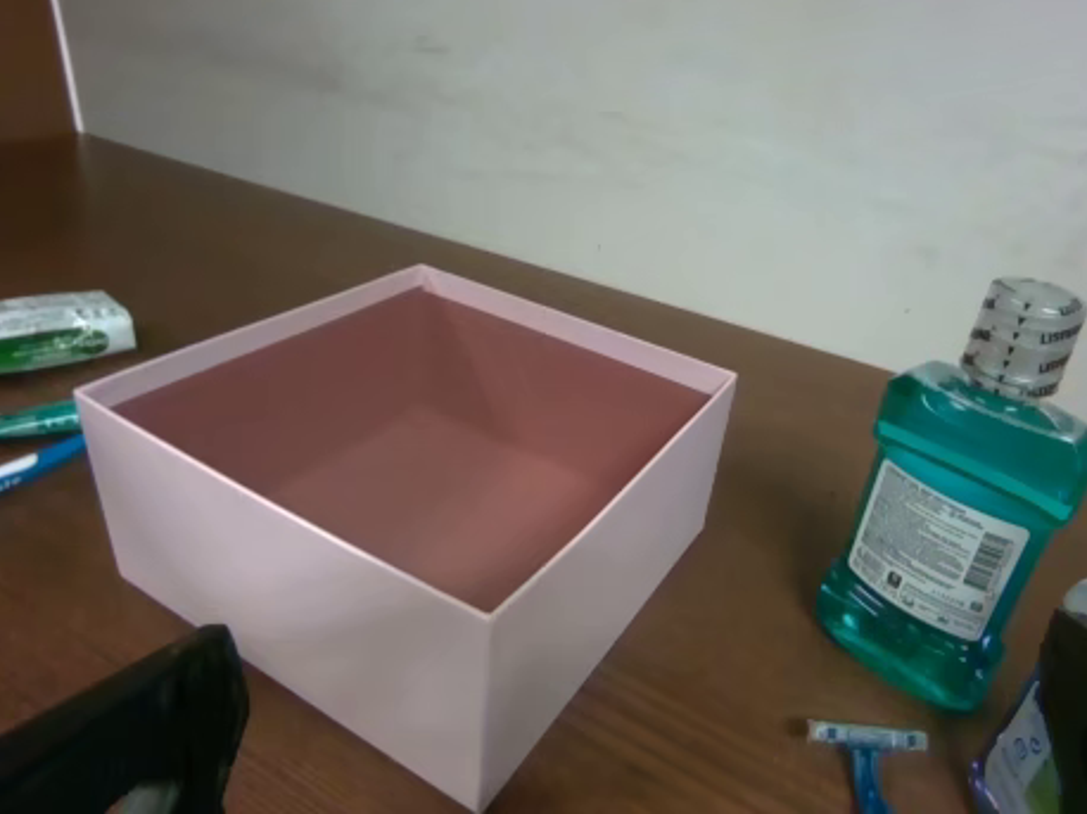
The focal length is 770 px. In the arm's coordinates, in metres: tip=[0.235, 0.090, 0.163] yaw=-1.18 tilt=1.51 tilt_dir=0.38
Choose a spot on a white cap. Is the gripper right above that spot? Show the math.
White cap: pixel (1031, 319)
Where the gripper would land: below the picture
Offset right in the picture ≈ 0.136 m
Offset up in the picture ≈ 0.161 m
Picture right, in the arm's axes = (cos(yaw), sin(yaw)) = (cos(-1.18), sin(-1.18)) = (0.381, -0.925)
Picture up, in the arm's axes = (-sin(yaw), cos(yaw)) = (0.925, 0.381)
Move = offset right × picture right + offset up × picture up = 0.136 × (0.381, -0.925) + 0.161 × (0.925, 0.381) = (0.201, -0.064) m
Target = tip + move = (0.235, 0.090) + (0.201, -0.064) = (0.436, 0.026) m
Length of the move = √(0.201² + (-0.064)²) = 0.211 m
Lined up (within 0.02 m)? 0.211 ≥ 0.02, so no
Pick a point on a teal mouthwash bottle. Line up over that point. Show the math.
Teal mouthwash bottle: pixel (988, 459)
Where the gripper would land: below the picture
Offset right in the picture ≈ 0.137 m
Offset up in the picture ≈ 0.157 m
Picture right, in the arm's axes = (cos(yaw), sin(yaw)) = (cos(-1.18), sin(-1.18)) = (0.381, -0.925)
Picture up, in the arm's axes = (-sin(yaw), cos(yaw)) = (0.925, 0.381)
Move = offset right × picture right + offset up × picture up = 0.137 × (0.381, -0.925) + 0.157 × (0.925, 0.381) = (0.197, -0.067) m
Target = tip + move = (0.235, 0.090) + (0.197, -0.067) = (0.432, 0.023) m
Length of the move = √(0.197² + (-0.067)²) = 0.208 m
Already lined up (within 0.02 m)? 0.208 ≥ 0.02, so no
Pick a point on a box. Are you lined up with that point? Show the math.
Box: pixel (409, 468)
Where the gripper would land: below the picture
Offset right in the picture ≈ -0.092 m
Offset up in the picture ≈ 0.281 m
Picture right, in the arm's axes = (cos(yaw), sin(yaw)) = (cos(-1.18), sin(-1.18)) = (0.381, -0.925)
Picture up, in the arm's axes = (-sin(yaw), cos(yaw)) = (0.925, 0.381)
Move = offset right × picture right + offset up × picture up = -0.092 × (0.381, -0.925) + 0.281 × (0.925, 0.381) = (0.225, 0.192) m
Target = tip + move = (0.235, 0.090) + (0.225, 0.192) = (0.460, 0.282) m
Length of the move = √(0.225² + 0.192²) = 0.296 m
Lined up (within 0.02 m)? 0.296 ≥ 0.02, so no
